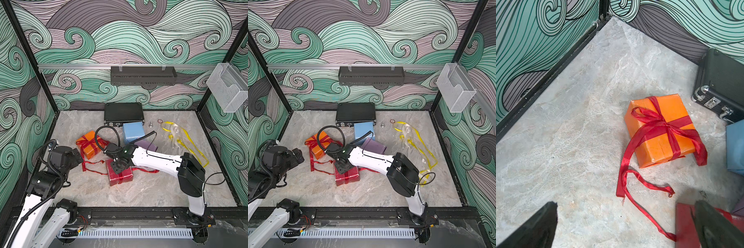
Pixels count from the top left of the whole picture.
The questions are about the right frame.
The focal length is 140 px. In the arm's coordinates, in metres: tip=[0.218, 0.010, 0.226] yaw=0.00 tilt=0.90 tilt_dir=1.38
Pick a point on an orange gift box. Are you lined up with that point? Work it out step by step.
Orange gift box: pixel (661, 128)
Spot straight below the gripper: (601, 196)
Gap right in the picture: about 0.113 m
Gap up in the picture: about 0.122 m
Picture right, in the arm's axes = (cos(yaw), sin(yaw)) = (cos(0.00), sin(0.00)) = (1.000, 0.000)
Picture up, in the arm's axes = (-sin(yaw), cos(yaw)) = (0.000, 1.000)
Move = gap right * picture right + gap up * picture up = 0.113 * (1.000, 0.000) + 0.122 * (0.000, 1.000) = (0.113, 0.122) m
Target = tip + move = (0.218, 0.010) + (0.113, 0.122) = (0.331, 0.132) m
Length of the move = sqrt(0.113^2 + 0.122^2) = 0.166 m
Lined up (within 0.02 m)? 0.166 >= 0.02, so no
